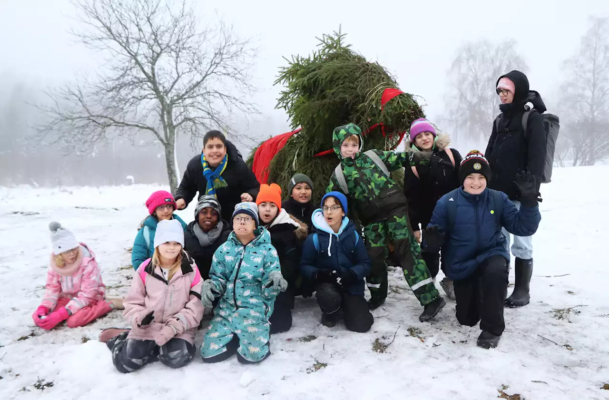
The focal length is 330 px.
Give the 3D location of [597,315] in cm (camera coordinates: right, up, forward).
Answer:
(276, -108, 311)

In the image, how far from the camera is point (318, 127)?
158 inches

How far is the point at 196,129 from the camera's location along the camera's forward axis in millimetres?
12227

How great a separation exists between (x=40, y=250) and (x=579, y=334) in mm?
7718

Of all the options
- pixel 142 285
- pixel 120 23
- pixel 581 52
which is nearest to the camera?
pixel 142 285

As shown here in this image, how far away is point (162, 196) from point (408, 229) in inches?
101

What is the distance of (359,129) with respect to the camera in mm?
3316

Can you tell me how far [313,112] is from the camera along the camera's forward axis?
3.87 meters

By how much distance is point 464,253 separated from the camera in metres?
2.85

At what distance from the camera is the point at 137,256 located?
341cm

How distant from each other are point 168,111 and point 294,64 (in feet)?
29.4

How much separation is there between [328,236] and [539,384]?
1869mm

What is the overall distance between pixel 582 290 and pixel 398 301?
6.83ft

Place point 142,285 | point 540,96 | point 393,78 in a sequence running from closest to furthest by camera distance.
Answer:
point 142,285 < point 540,96 < point 393,78

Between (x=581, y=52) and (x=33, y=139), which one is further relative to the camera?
(x=581, y=52)

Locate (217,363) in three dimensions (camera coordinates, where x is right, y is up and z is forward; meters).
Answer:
(-0.66, -1.23, 2.49)

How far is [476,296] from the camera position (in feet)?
9.41

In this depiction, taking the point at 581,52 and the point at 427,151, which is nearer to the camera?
the point at 427,151

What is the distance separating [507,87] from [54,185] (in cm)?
2257

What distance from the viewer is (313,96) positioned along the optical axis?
409 cm

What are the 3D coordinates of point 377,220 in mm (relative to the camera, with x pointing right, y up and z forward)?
(715, -206, 3262)

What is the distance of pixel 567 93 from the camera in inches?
1014

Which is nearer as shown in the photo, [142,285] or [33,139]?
[142,285]
